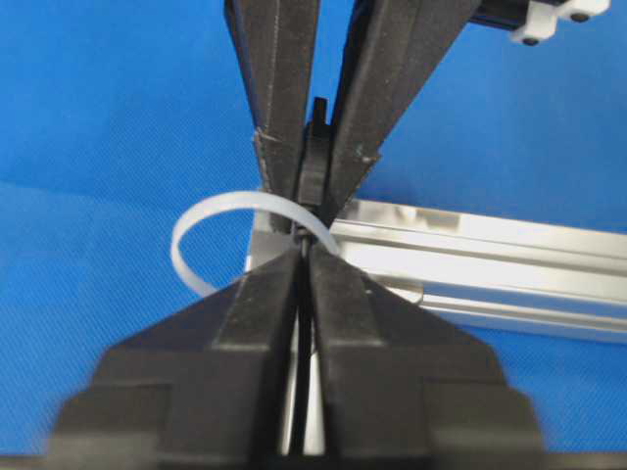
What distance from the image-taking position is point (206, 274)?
0.704 ft

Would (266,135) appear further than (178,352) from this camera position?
Yes

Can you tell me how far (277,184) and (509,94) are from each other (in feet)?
0.550

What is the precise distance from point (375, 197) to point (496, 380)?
0.158m

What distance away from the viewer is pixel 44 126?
23.8cm

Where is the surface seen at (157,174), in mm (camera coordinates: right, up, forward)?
(-56, 25, 232)

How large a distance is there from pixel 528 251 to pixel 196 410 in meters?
0.144

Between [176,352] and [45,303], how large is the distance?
13.0 cm

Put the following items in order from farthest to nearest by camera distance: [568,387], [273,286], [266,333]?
[568,387] → [273,286] → [266,333]

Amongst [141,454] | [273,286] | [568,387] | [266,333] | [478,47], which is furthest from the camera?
[478,47]

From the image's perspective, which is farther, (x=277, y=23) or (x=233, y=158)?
(x=233, y=158)

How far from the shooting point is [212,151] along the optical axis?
24.0 centimetres

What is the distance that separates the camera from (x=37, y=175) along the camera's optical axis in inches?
8.94

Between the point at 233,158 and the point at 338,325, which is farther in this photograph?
the point at 233,158

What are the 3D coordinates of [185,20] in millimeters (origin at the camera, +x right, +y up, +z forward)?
(-53, 96, 274)

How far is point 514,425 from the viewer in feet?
0.257

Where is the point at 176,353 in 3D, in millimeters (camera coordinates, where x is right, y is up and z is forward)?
(-19, -16, 91)

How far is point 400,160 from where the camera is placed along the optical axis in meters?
0.247

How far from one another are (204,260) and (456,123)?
118mm

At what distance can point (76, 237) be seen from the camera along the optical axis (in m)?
0.217

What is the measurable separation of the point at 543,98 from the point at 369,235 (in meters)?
0.128

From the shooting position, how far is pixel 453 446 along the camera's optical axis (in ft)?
0.256

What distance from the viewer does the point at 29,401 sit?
188 mm
